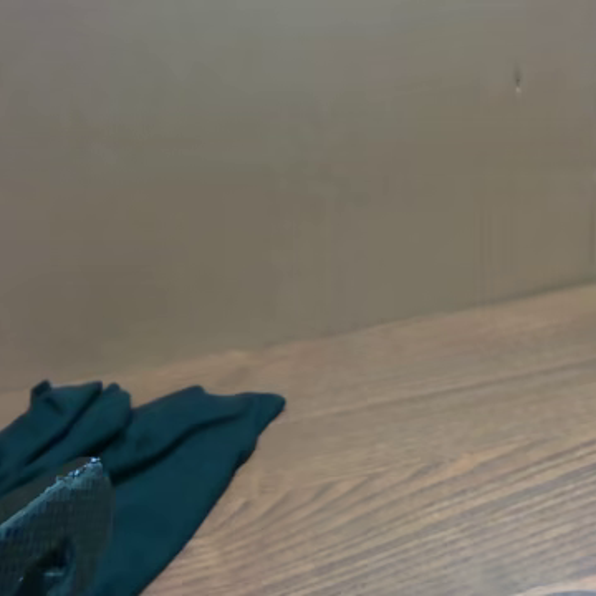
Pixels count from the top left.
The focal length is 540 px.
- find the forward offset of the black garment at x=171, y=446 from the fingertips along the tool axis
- 0.279 metres
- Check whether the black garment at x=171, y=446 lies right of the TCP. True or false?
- false
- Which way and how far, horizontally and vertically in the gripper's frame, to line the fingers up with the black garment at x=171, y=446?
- 0.165 metres left, 0.237 metres down
